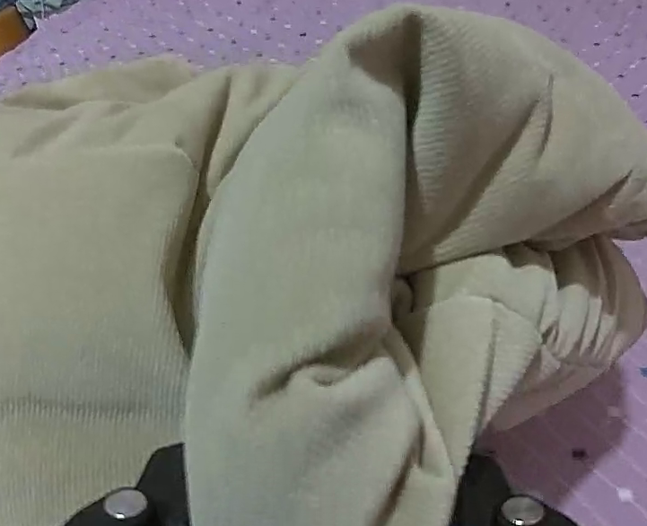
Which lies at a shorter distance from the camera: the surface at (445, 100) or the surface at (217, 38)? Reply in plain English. The surface at (445, 100) is nearer the lens.
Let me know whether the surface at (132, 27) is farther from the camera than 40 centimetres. Yes
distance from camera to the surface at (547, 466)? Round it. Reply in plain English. That's 26 centimetres.
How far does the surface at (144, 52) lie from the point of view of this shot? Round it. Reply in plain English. It's roughly 75 centimetres from the lens.
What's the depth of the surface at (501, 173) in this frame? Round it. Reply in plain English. The surface at (501, 173) sits about 9 centimetres away.
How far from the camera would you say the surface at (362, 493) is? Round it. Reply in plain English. The depth is 7 centimetres.
